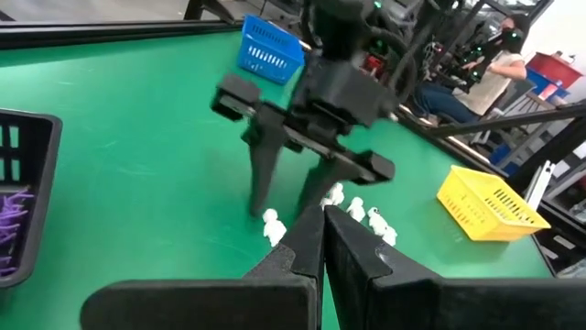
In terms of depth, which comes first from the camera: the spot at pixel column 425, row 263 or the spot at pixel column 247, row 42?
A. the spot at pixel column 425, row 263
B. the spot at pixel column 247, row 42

A

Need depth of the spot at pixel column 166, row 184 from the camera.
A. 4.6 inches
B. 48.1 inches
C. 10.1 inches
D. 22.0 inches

C

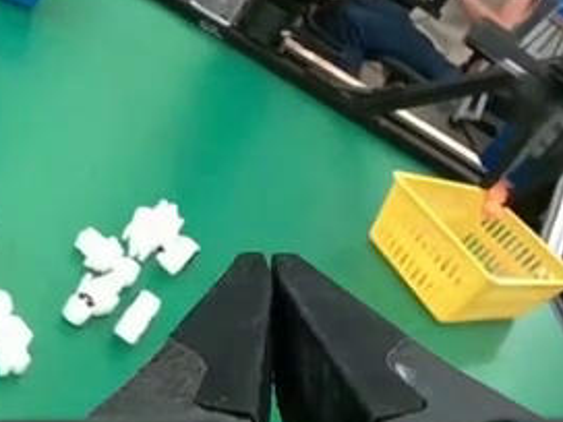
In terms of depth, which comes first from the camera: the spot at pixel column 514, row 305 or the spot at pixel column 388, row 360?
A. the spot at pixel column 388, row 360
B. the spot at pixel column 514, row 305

A

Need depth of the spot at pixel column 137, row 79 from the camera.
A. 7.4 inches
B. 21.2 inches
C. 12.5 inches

B

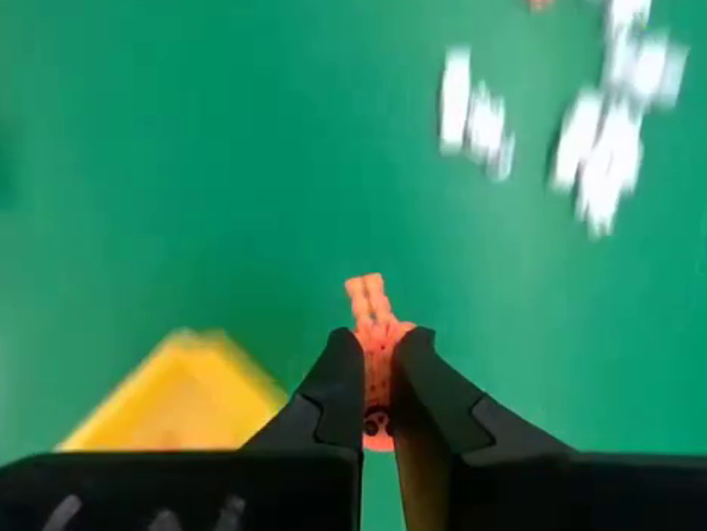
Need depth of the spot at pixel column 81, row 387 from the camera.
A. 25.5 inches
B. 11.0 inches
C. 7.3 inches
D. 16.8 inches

B

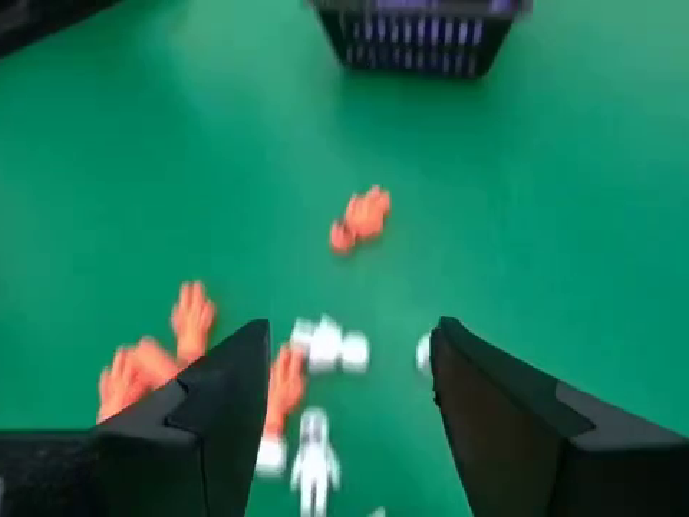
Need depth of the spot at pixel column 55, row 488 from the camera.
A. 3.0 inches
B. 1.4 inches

B

